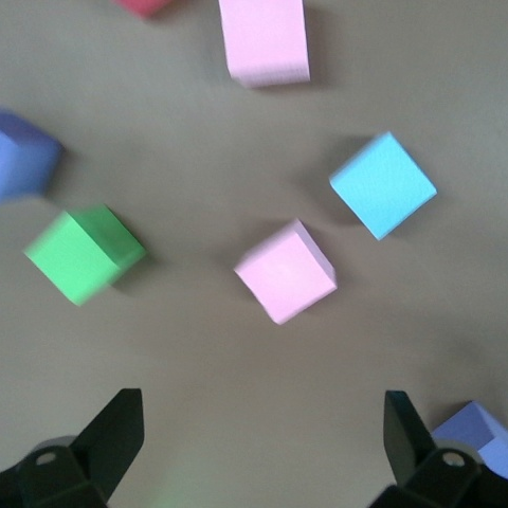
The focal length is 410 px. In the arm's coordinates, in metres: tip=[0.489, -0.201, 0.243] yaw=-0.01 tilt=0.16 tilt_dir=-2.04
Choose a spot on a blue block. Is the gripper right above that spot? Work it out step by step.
Blue block: at (381, 184)
Where the gripper would land: (293, 278)
Gap right in the picture ≈ 0.070 m
Gap up in the picture ≈ 0.079 m
Picture right, in the arm's axes = (cos(yaw), sin(yaw)) = (cos(-0.01), sin(-0.01)) = (1.000, -0.010)
Picture up, in the arm's axes = (-sin(yaw), cos(yaw)) = (0.010, 1.000)
Move = gap right × picture right + gap up × picture up = 0.070 × (1.000, -0.010) + 0.079 × (0.010, 1.000) = (0.071, 0.078) m
Target = tip + move = (0.489, -0.201) + (0.071, 0.078) = (0.560, -0.123) m
Distance to move = √(0.071² + 0.078²) = 0.105 m
Lined up (within 0.02 m)? 0.105 ≥ 0.02, so no
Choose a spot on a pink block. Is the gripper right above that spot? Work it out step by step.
Pink block: at (266, 37)
Where the gripper would land: (293, 278)
Gap right in the picture ≈ -0.017 m
Gap up in the picture ≈ 0.188 m
Picture right, in the arm's axes = (cos(yaw), sin(yaw)) = (cos(-0.01), sin(-0.01)) = (1.000, -0.010)
Picture up, in the arm's axes = (-sin(yaw), cos(yaw)) = (0.010, 1.000)
Move = gap right × picture right + gap up × picture up = -0.017 × (1.000, -0.010) + 0.188 × (0.010, 1.000) = (-0.015, 0.188) m
Target = tip + move = (0.489, -0.201) + (-0.015, 0.188) = (0.474, -0.013) m
Distance to move = √((-0.015)² + 0.188²) = 0.189 m
Lined up (within 0.02 m)? 0.189 ≥ 0.02, so no
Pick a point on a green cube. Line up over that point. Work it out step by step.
Green cube: at (87, 249)
Where the gripper would land: (293, 278)
Gap right in the picture ≈ -0.180 m
Gap up in the picture ≈ 0.026 m
Picture right, in the arm's axes = (cos(yaw), sin(yaw)) = (cos(-0.01), sin(-0.01)) = (1.000, -0.010)
Picture up, in the arm's axes = (-sin(yaw), cos(yaw)) = (0.010, 1.000)
Move = gap right × picture right + gap up × picture up = -0.180 × (1.000, -0.010) + 0.026 × (0.010, 1.000) = (-0.180, 0.028) m
Target = tip + move = (0.489, -0.201) + (-0.180, 0.028) = (0.309, -0.173) m
Distance to move = √((-0.180)² + 0.028²) = 0.182 m
Already lined up (within 0.02 m)? 0.182 ≥ 0.02, so no
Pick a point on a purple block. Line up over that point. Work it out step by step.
Purple block: at (472, 425)
Where the gripper would land: (293, 278)
Gap right in the picture ≈ 0.177 m
Gap up in the picture ≈ -0.164 m
Picture right, in the arm's axes = (cos(yaw), sin(yaw)) = (cos(-0.01), sin(-0.01)) = (1.000, -0.010)
Picture up, in the arm's axes = (-sin(yaw), cos(yaw)) = (0.010, 1.000)
Move = gap right × picture right + gap up × picture up = 0.177 × (1.000, -0.010) + (-0.164) × (0.010, 1.000) = (0.175, -0.166) m
Target = tip + move = (0.489, -0.201) + (0.175, -0.166) = (0.664, -0.367) m
Distance to move = √(0.175² + (-0.166)²) = 0.241 m
Already lined up (within 0.02 m)? 0.241 ≥ 0.02, so no
